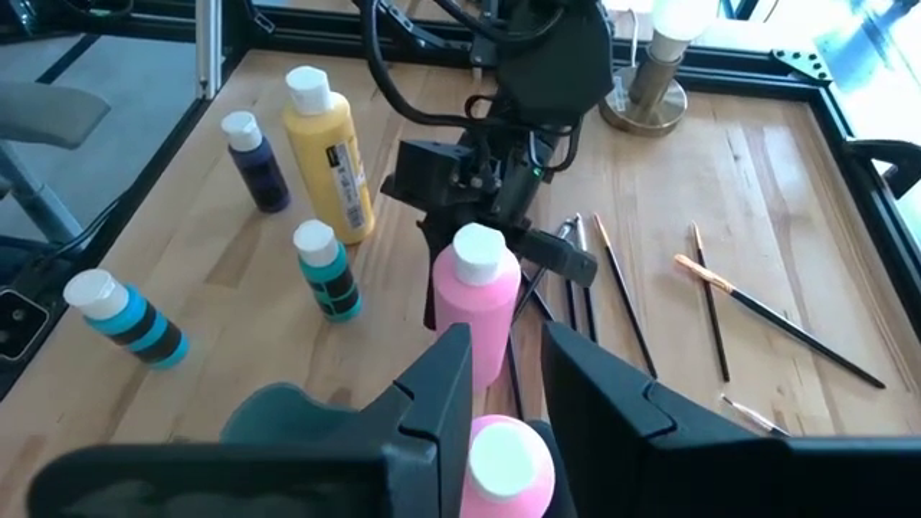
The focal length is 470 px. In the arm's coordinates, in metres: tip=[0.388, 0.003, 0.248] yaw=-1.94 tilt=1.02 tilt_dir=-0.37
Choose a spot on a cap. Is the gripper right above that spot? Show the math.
Cap: pixel (507, 461)
Spot straight below the gripper: (496, 448)
Offset right in the image: about 0.004 m
Offset up in the image: about -0.005 m
Image right, in the arm's axes = (cos(yaw), sin(yaw)) = (cos(-1.94), sin(-1.94)) = (-0.361, -0.933)
Image up, in the arm's axes = (-sin(yaw), cos(yaw)) = (0.933, -0.361)
Move = offset right * image right + offset up * image up = 0.004 * (-0.361, -0.933) + (-0.005) * (0.933, -0.361) = (-0.006, -0.002) m
Target = tip + move = (0.388, 0.003) + (-0.006, -0.002) = (0.382, 0.001) m
Distance to move = sqrt((-0.006)^2 + (-0.002)^2) = 0.006 m
Lined up (within 0.02 m)? 0.006 < 0.02, so yes
